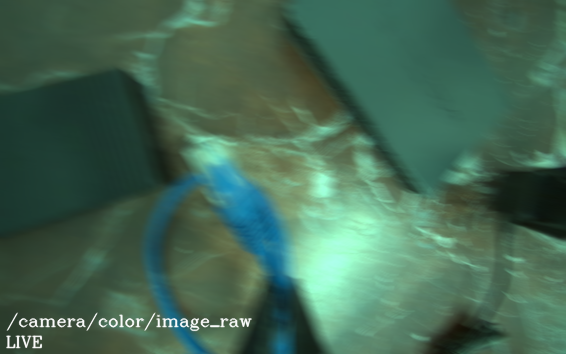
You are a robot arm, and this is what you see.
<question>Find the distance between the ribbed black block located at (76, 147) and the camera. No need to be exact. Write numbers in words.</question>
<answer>eleven centimetres</answer>
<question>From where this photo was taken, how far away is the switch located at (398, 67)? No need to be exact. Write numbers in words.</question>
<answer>fourteen centimetres</answer>
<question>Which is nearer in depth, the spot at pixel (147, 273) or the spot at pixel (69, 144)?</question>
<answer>the spot at pixel (69, 144)</answer>
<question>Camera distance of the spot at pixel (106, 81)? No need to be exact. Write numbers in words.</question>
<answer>eleven centimetres</answer>
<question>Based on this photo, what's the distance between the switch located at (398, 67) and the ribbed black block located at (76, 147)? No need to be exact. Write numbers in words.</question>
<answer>twenty centimetres</answer>
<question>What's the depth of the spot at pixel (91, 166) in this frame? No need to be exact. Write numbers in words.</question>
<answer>eleven centimetres</answer>
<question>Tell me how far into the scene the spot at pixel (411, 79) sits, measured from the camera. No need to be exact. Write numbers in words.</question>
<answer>fourteen centimetres</answer>
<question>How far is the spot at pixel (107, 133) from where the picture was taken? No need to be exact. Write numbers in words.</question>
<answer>eleven centimetres</answer>
